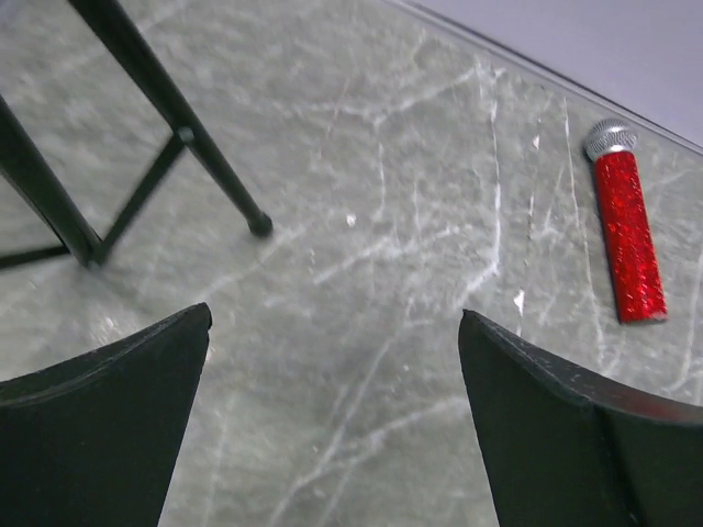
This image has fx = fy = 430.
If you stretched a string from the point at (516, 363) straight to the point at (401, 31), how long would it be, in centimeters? 48.1
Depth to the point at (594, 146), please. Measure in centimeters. 47.6
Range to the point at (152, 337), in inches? 4.3
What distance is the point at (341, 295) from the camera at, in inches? 14.0
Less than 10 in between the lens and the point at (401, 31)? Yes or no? no
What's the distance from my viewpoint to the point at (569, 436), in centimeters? 7.3
